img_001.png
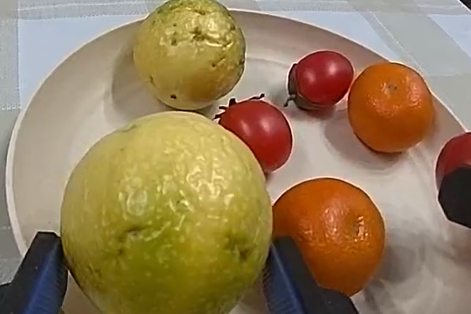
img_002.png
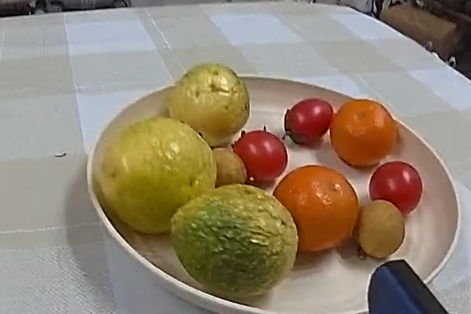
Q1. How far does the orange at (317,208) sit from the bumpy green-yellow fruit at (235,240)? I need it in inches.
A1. about 2.0 inches

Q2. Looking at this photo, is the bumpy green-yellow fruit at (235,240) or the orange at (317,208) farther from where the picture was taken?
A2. the orange

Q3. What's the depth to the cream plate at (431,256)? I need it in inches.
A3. about 8.0 inches

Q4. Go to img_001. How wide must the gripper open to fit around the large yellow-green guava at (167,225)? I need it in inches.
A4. about 2.0 inches

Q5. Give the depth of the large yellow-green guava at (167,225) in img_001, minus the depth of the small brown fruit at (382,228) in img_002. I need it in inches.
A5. -4.4 inches

